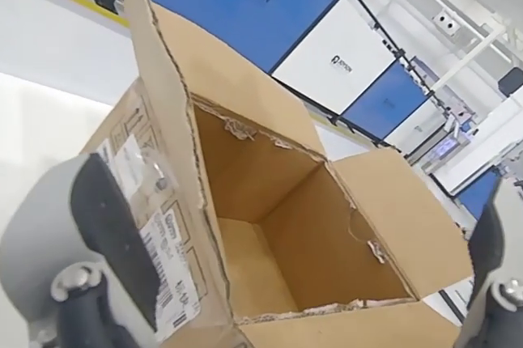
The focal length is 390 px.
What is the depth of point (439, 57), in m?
7.405
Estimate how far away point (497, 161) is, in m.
7.262
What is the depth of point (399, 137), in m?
6.153
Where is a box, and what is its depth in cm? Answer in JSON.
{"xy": [297, 265], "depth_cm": 55.8}
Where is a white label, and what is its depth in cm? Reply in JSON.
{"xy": [179, 298], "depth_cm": 23.7}
